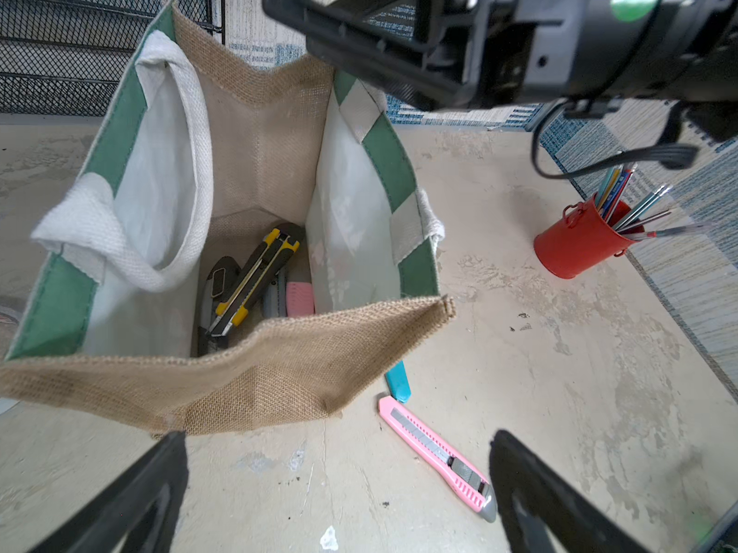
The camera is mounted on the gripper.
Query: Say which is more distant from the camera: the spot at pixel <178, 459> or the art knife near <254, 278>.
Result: The art knife near <254, 278>.
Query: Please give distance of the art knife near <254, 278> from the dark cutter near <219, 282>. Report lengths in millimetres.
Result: 41 mm.
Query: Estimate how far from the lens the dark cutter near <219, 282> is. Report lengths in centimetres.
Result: 34.3 cm.
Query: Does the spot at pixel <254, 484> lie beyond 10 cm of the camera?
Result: Yes.
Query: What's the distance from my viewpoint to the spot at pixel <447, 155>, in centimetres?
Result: 63.6 cm.
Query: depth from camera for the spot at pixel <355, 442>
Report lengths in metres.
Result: 0.338 m.
